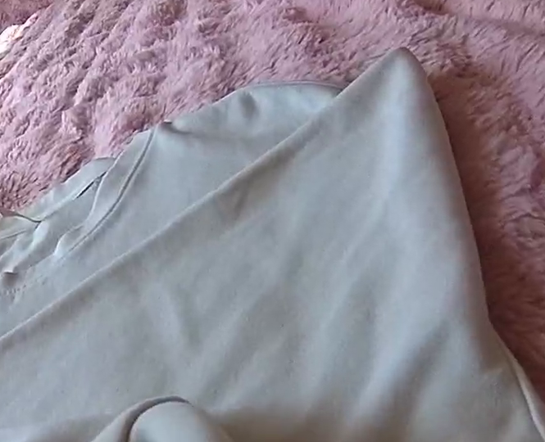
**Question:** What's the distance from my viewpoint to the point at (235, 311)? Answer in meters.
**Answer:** 0.227 m

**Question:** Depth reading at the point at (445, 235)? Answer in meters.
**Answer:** 0.197 m

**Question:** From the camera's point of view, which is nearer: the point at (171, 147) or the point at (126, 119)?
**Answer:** the point at (171, 147)

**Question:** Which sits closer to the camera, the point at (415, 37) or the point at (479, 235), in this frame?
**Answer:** the point at (479, 235)

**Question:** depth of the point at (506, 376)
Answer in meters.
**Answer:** 0.154 m

